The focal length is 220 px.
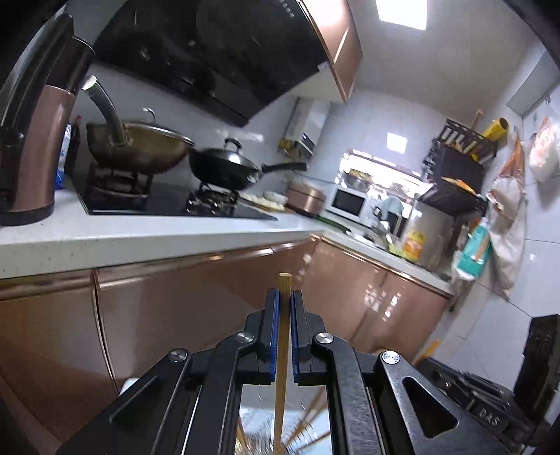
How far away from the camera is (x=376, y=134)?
5.111 ft

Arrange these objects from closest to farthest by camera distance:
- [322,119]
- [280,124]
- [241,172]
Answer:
[241,172] → [280,124] → [322,119]

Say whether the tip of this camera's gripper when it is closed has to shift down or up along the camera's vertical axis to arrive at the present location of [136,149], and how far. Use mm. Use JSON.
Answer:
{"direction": "up", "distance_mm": 224}

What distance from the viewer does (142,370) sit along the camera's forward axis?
0.346 metres

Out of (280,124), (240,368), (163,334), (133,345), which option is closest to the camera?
(240,368)

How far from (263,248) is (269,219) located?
0.600ft

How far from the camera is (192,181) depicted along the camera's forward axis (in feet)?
3.143

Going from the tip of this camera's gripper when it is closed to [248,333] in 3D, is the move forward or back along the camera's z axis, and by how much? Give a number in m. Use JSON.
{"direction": "back", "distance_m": 0.047}

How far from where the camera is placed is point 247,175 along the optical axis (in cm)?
71.8

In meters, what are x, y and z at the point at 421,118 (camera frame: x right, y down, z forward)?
(1.181, -1.034, 1.361)

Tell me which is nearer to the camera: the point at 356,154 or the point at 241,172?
the point at 241,172

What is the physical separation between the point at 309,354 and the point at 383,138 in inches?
74.87

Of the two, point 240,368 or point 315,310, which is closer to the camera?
point 240,368

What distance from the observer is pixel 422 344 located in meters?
1.004

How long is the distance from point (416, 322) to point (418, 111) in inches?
66.03

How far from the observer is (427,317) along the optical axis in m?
0.997

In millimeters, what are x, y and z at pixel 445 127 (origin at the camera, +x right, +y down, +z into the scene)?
(941, -646, 867)

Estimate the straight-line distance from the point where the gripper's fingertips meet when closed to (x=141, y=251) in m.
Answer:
0.257

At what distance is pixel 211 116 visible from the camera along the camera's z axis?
0.873 meters

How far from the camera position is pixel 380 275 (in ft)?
3.655

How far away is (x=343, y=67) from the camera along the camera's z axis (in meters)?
0.906

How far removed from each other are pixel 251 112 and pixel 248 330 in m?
1.100

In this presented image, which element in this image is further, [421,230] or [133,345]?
[421,230]

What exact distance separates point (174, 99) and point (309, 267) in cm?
114.6

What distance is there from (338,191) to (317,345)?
173.6 cm

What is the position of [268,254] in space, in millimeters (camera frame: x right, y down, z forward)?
(-50, 51, 706)

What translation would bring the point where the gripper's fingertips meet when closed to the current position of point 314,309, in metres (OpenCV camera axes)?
(0.189, 0.407, 1.163)
